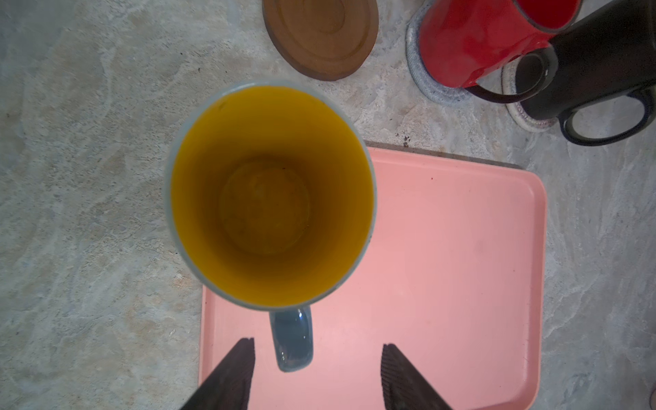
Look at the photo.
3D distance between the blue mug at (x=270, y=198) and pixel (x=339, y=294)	109 millimetres
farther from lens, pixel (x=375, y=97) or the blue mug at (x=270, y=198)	pixel (x=375, y=97)
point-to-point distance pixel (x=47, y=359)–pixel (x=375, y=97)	340 millimetres
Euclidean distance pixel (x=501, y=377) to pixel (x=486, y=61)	329 millimetres
